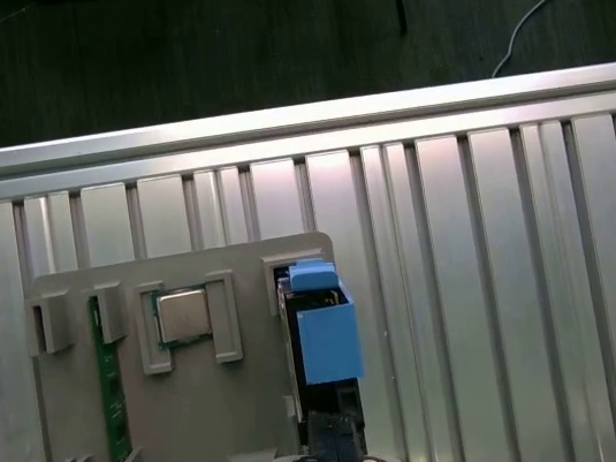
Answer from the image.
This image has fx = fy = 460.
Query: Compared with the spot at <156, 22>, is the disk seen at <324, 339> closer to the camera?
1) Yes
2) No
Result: 1)
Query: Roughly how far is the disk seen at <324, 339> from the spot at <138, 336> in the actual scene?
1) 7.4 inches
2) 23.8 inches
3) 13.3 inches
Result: 1)
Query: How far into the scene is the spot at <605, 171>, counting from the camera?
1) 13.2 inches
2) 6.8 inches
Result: 1)
